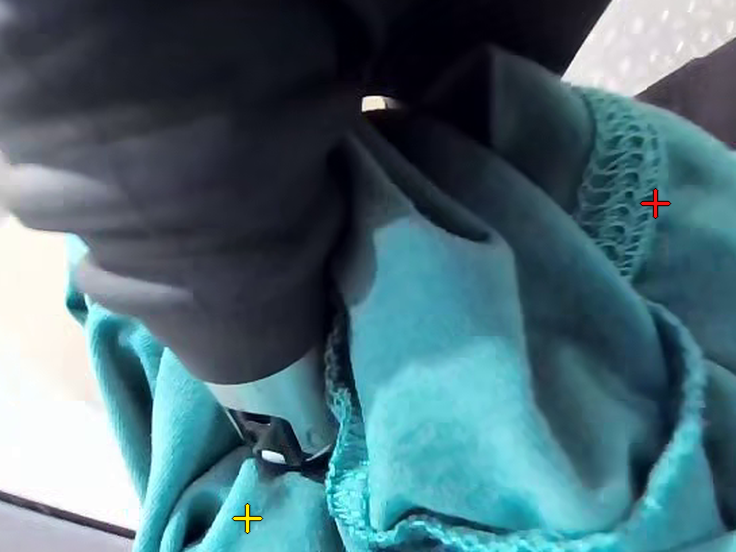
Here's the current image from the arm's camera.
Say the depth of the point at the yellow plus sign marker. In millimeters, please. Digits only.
73
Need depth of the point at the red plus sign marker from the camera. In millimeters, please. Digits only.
79
